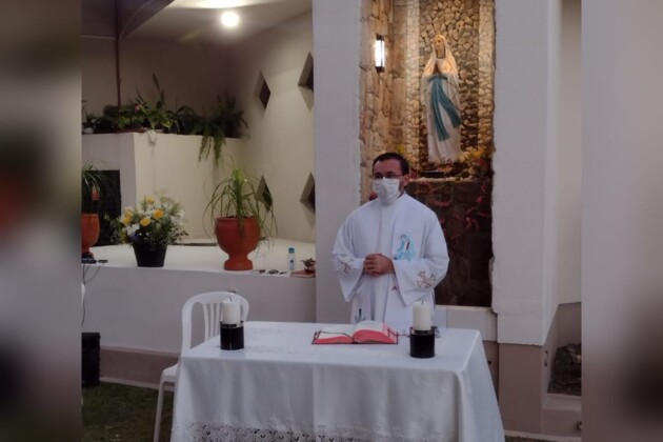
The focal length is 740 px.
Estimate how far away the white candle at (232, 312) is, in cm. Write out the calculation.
Opposite edges: (230, 297), (230, 324)
Real size ~ 11.9 cm
Size in pixels = 324 - 297 = 27 px
Depth = focal length * real size / size in pixels = 740 * 11.9 / 27 = 326.1 cm
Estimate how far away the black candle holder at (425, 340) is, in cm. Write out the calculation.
Opposite edges: (431, 326), (431, 358)
Real size ~ 12.5 cm
Size in pixels = 358 - 326 = 32 px
Depth = focal length * real size / size in pixels = 740 * 12.5 / 32 = 289.1 cm
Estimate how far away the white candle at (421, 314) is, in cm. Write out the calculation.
Opposite edges: (422, 301), (422, 331)
Real size ~ 12.0 cm
Size in pixels = 331 - 301 = 30 px
Depth = focal length * real size / size in pixels = 740 * 12.0 / 30 = 296.0 cm
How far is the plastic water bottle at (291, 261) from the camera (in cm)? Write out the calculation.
Opposite edges: (291, 246), (291, 273)
Real size ~ 19.3 cm
Size in pixels = 273 - 246 = 27 px
Depth = focal length * real size / size in pixels = 740 * 19.3 / 27 = 529.0 cm
